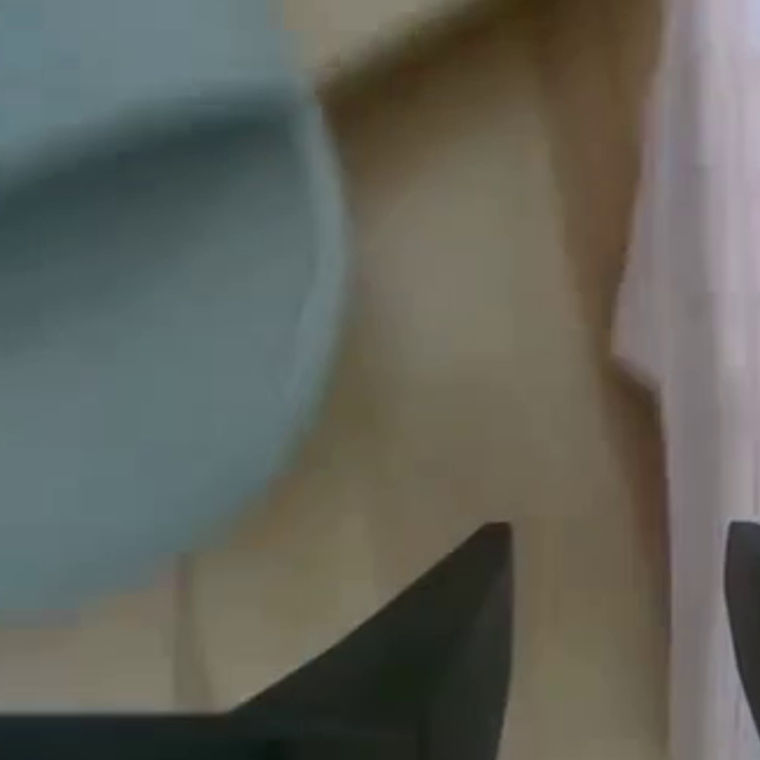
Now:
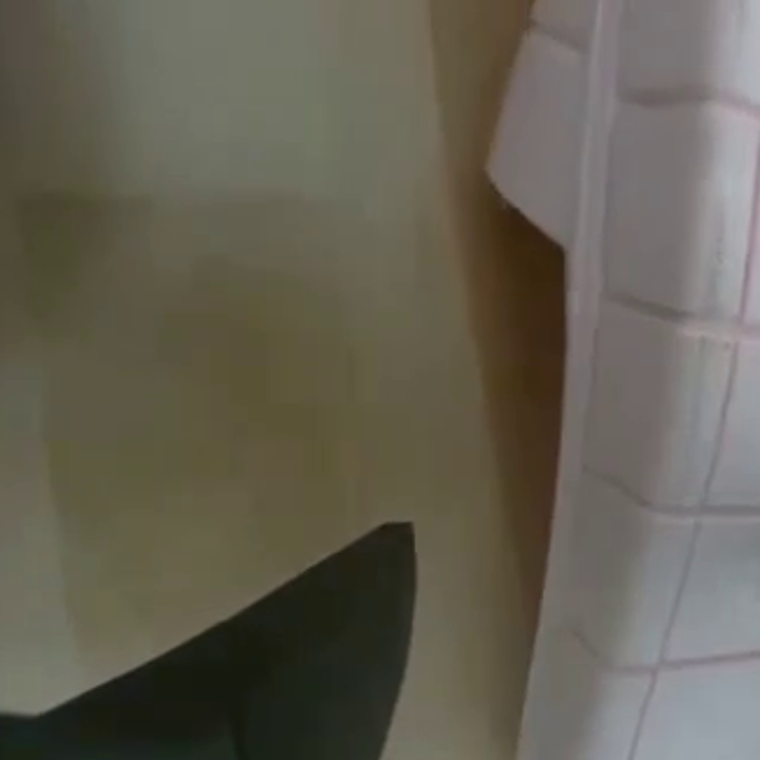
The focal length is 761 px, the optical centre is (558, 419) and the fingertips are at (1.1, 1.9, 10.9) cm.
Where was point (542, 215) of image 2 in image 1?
[645, 363]
